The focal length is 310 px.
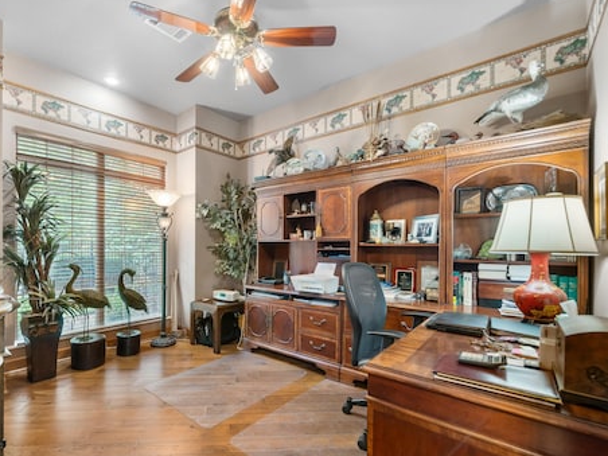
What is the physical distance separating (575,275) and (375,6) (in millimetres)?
2391

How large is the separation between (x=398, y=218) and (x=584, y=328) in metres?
2.33

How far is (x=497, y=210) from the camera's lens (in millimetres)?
2607

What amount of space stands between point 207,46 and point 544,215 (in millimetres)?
2831

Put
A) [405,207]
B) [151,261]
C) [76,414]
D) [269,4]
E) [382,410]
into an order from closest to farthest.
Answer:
1. [382,410]
2. [76,414]
3. [269,4]
4. [405,207]
5. [151,261]

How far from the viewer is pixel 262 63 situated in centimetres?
223

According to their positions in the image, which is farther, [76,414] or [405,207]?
[405,207]

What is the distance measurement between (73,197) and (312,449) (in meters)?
3.30

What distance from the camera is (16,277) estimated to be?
8.21 ft

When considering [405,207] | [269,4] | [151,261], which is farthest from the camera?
[151,261]

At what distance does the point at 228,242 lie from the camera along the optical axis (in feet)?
12.9

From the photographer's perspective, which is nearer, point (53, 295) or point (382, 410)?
point (382, 410)

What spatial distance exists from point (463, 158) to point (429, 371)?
1.98 metres

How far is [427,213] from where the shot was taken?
3067 mm

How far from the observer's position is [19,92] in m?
2.72

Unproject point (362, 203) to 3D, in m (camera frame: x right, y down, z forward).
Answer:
(0.53, -0.22, 3.18)

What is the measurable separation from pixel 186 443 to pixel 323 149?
3125 mm

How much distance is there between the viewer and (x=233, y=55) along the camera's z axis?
2.15 m

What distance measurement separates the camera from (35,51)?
8.92ft

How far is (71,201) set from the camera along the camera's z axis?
3.08 m

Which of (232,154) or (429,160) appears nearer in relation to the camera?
(429,160)

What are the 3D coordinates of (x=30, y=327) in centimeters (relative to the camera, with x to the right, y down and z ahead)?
(-239, 87, 237)

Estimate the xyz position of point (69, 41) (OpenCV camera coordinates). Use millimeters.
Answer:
(-2079, -1629, 2610)
